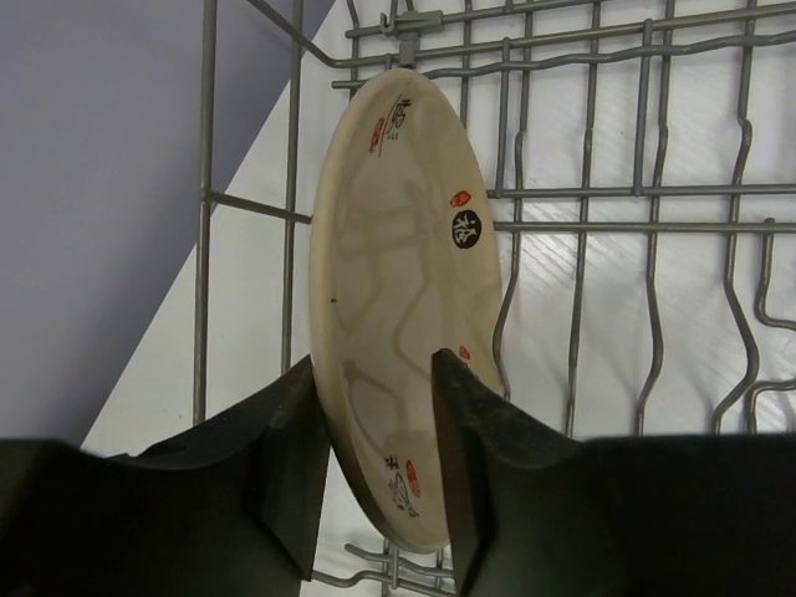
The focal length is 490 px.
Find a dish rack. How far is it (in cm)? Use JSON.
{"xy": [407, 25], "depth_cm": 23.9}
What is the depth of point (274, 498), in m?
0.08
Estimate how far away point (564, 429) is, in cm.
22.0
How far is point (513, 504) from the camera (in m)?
0.05
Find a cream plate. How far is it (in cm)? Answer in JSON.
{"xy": [404, 268], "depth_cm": 16.3}
